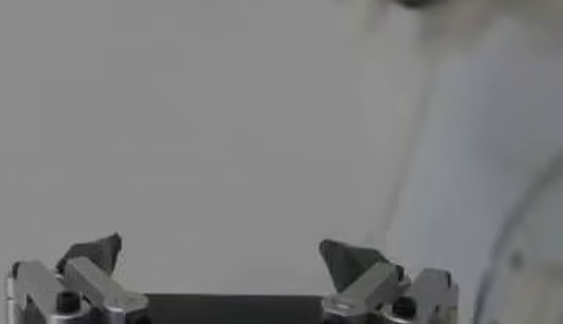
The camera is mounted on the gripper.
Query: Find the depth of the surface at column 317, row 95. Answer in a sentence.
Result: The surface at column 317, row 95 sits 27.1 in from the camera.
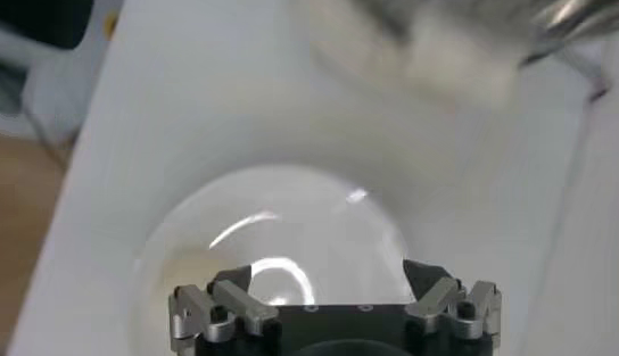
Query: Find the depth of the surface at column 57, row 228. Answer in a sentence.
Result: The surface at column 57, row 228 sits 15.1 in from the camera.
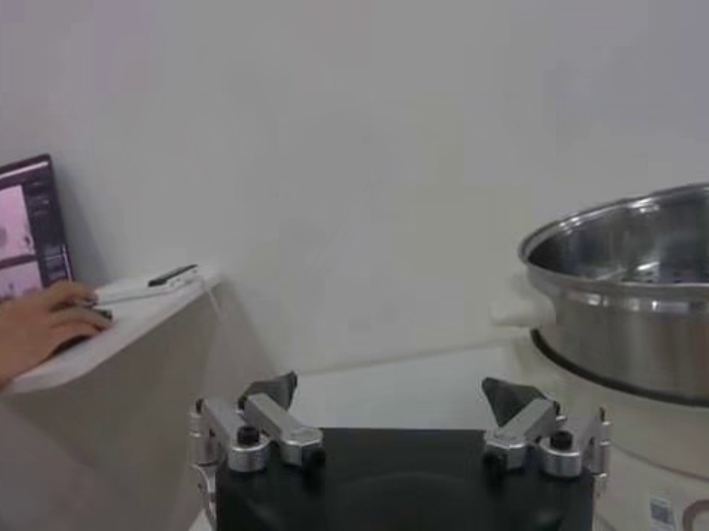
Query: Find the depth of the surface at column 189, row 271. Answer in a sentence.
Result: The surface at column 189, row 271 sits 30.5 in from the camera.
